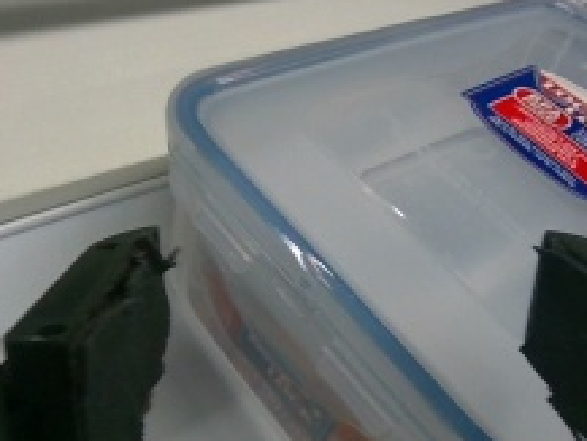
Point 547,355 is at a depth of 9.1 centimeters.
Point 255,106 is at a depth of 14.3 centimeters.
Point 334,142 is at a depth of 14.3 centimeters.
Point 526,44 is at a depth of 20.2 centimeters.
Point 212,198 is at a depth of 12.8 centimeters.
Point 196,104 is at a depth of 13.6 centimeters.
